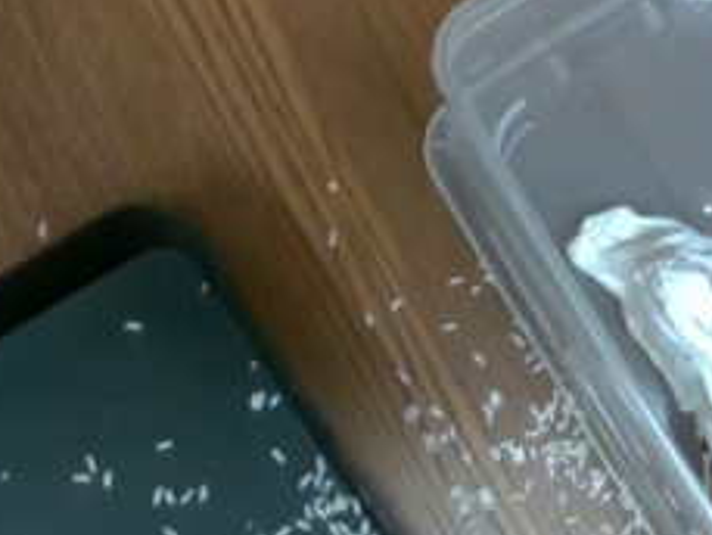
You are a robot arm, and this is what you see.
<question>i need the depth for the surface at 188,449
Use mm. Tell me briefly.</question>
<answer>In camera coordinates, the surface at 188,449 has a depth of 403 mm.</answer>
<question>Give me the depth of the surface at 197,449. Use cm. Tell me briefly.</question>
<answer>From the lens, the surface at 197,449 is about 40.3 cm away.</answer>
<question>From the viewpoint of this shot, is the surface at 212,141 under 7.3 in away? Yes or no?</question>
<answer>no</answer>
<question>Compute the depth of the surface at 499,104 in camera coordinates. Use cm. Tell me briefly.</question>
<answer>The surface at 499,104 sits 41.8 cm from the camera.</answer>
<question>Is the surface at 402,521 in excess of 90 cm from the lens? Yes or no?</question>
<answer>no</answer>
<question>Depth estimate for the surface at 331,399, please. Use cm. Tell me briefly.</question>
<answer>The surface at 331,399 appears at a camera distance of 40.8 cm.</answer>
